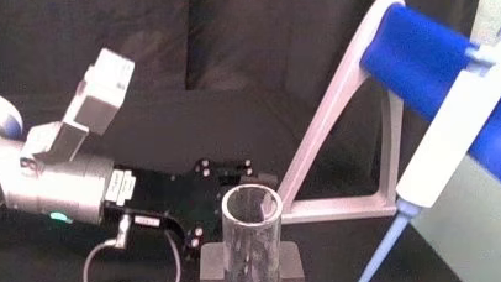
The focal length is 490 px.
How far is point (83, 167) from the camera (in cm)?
40.1
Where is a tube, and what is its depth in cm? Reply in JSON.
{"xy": [251, 205], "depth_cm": 14.3}
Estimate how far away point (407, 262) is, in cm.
53.8
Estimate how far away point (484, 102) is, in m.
0.325
